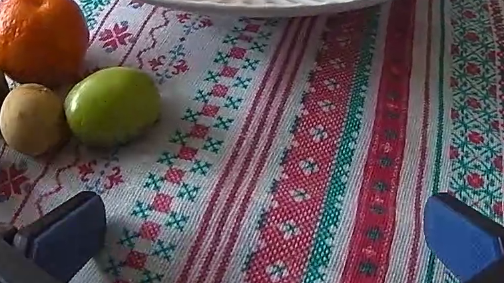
the green fruit at x=114, y=103 distance from viewpoint:
6.3 in
the green fruit at x=114, y=103 width:
1.3 in
